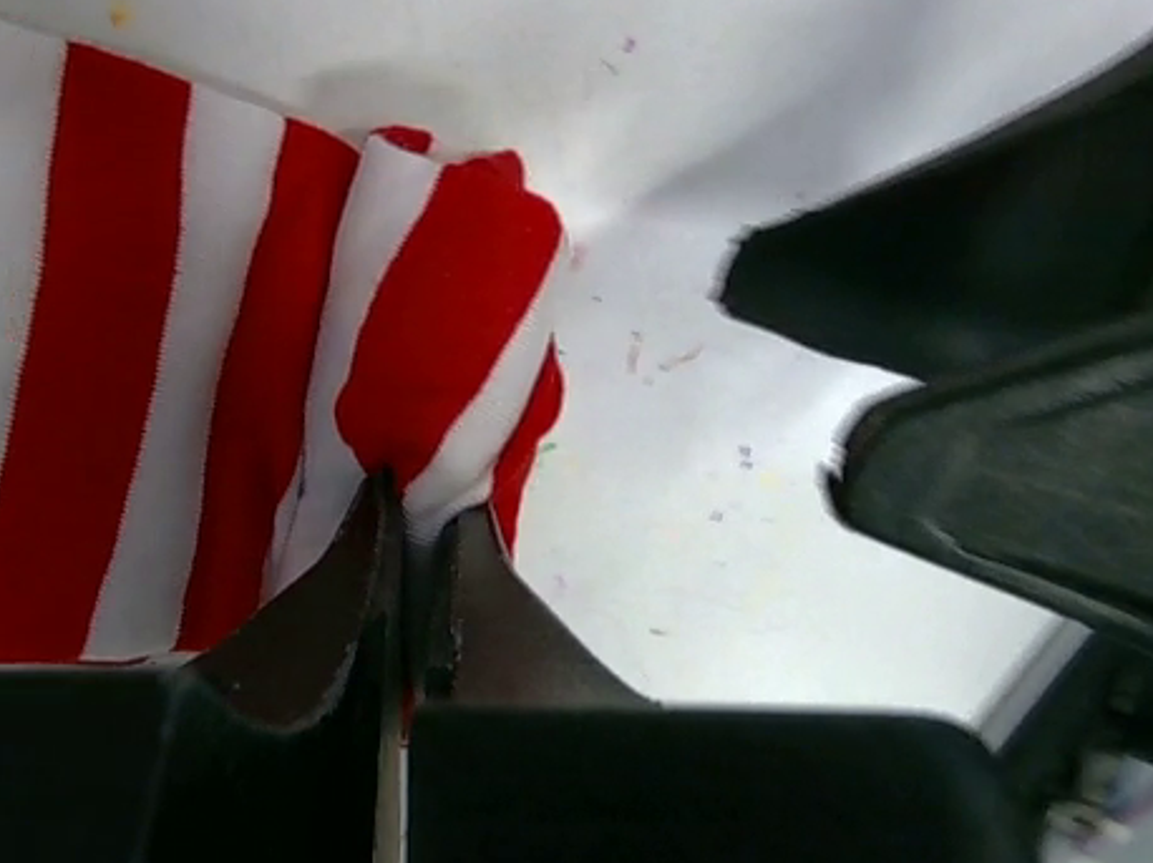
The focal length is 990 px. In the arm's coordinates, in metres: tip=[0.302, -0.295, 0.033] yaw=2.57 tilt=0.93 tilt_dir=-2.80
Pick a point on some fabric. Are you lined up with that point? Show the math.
Fabric: at (56, 333)
Spot straight below the gripper: (354, 472)
Gap right in the picture ~ -0.048 m
Gap up in the picture ~ 0.028 m
Picture right, in the arm's axes = (cos(yaw), sin(yaw)) = (cos(2.57), sin(2.57)) = (-0.841, 0.541)
Picture up, in the arm's axes = (-sin(yaw), cos(yaw)) = (-0.541, -0.841)
Move = gap right * picture right + gap up * picture up = -0.048 * (-0.841, 0.541) + 0.028 * (-0.541, -0.841) = (0.025, -0.050) m
New position = tip + move = (0.302, -0.295) + (0.025, -0.050) = (0.327, -0.345) m
Length of the move = sqrt(0.025**2 + (-0.050)**2) = 0.056 m
Lined up (within 0.02 m)? 0.056 >= 0.02, so no
